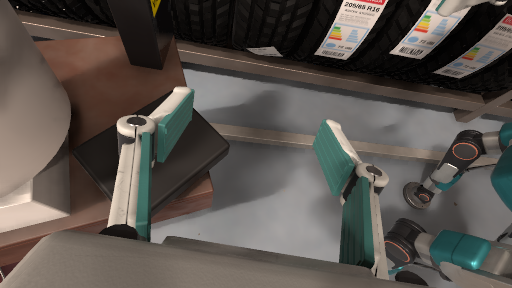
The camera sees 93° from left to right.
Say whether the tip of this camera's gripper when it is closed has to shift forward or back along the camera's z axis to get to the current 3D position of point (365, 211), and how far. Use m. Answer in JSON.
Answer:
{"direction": "back", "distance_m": 0.069}

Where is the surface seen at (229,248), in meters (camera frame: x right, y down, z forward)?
(-0.006, 0.025, 0.060)

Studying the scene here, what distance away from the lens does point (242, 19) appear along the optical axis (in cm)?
62.3

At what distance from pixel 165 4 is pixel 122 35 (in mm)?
79

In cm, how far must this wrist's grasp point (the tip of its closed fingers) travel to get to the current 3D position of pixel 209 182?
18.4

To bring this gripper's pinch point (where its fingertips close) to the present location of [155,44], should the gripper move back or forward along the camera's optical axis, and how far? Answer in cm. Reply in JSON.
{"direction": "forward", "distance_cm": 17.7}

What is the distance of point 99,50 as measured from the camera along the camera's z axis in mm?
392

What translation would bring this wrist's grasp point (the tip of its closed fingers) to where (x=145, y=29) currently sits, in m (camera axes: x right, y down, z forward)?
(-0.148, -0.141, 0.155)

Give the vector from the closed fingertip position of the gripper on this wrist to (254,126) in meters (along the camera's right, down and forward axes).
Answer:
(-0.006, -0.051, 0.706)

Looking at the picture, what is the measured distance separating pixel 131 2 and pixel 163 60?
0.105 metres

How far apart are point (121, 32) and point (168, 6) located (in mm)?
89

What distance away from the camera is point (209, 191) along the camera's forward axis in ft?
1.075

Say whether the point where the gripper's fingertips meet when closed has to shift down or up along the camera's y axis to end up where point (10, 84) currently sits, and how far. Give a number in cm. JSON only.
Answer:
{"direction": "up", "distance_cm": 3.0}

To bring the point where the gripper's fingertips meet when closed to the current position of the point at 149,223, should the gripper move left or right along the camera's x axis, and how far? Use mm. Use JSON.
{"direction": "left", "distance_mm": 34}

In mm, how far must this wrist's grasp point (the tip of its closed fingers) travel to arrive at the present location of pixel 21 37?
188

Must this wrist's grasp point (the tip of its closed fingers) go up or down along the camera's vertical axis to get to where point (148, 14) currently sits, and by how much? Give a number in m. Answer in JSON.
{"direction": "up", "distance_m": 0.150}

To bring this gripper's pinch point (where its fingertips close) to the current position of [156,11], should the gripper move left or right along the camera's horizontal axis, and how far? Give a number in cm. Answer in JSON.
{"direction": "left", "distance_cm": 13.3}

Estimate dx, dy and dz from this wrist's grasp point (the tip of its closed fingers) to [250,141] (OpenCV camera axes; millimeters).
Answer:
(-19, 3, 667)

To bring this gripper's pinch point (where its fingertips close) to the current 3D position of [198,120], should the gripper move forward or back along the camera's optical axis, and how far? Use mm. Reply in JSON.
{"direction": "forward", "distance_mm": 161}

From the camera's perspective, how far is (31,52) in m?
0.194
